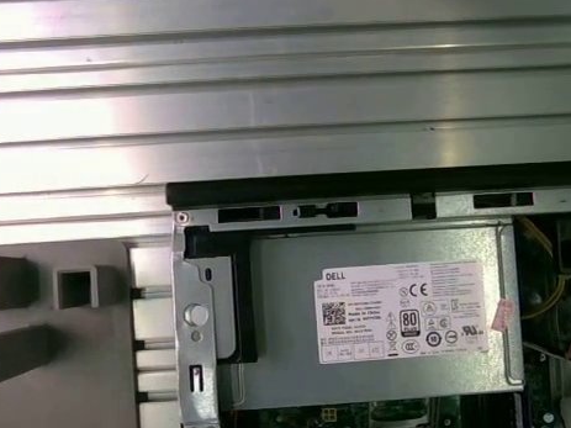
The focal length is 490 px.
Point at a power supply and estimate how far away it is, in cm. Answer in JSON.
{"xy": [376, 327], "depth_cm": 22.0}
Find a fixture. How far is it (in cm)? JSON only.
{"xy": [8, 364], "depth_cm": 31.2}
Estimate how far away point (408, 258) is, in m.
0.22
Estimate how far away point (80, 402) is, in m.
0.37
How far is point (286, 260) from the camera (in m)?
0.22
